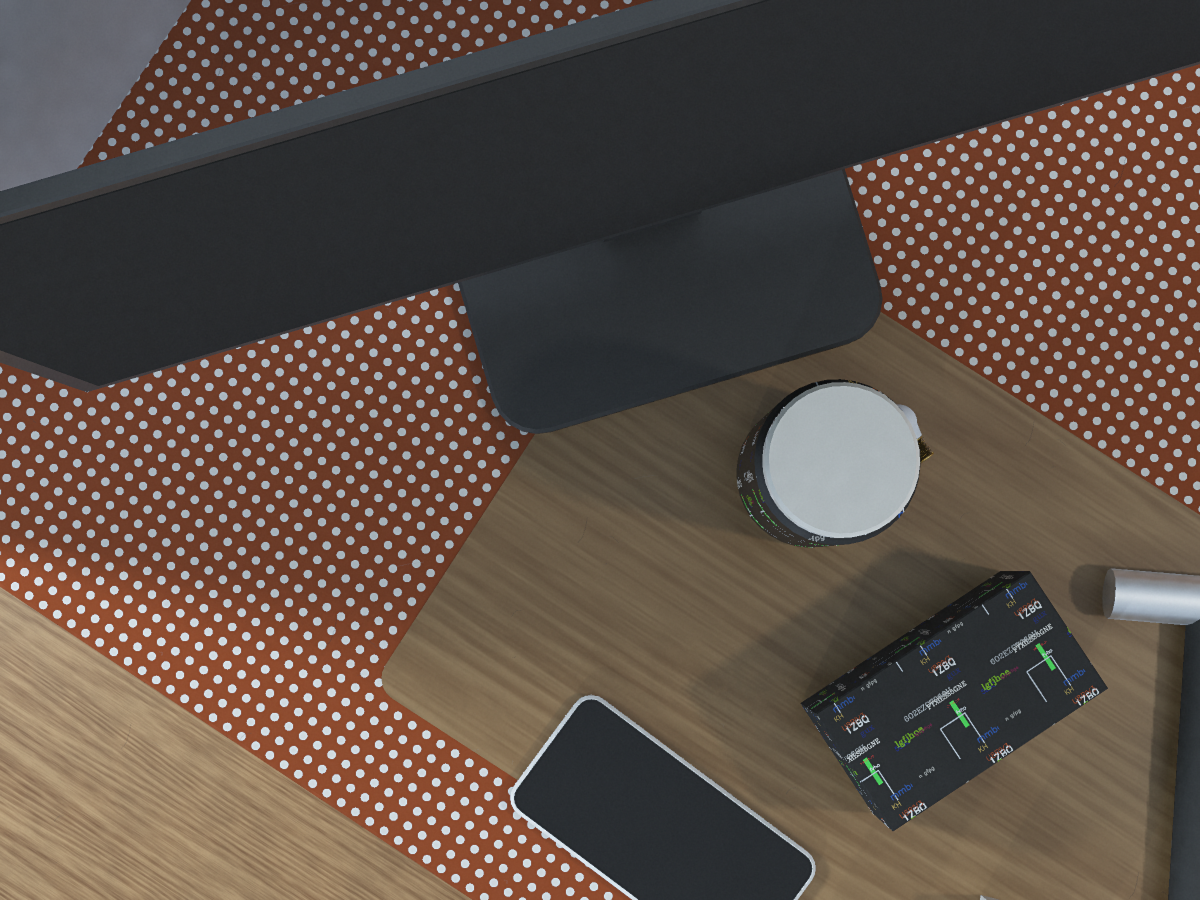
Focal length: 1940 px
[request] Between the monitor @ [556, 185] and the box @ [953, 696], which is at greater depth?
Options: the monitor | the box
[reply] the box
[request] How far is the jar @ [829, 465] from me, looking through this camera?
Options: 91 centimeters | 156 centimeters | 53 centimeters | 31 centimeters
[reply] 91 centimeters
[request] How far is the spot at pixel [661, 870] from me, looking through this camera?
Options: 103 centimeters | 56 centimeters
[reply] 103 centimeters
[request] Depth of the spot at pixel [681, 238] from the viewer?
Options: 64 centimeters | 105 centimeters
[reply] 105 centimeters
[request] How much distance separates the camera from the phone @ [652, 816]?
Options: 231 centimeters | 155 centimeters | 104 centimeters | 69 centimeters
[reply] 104 centimeters
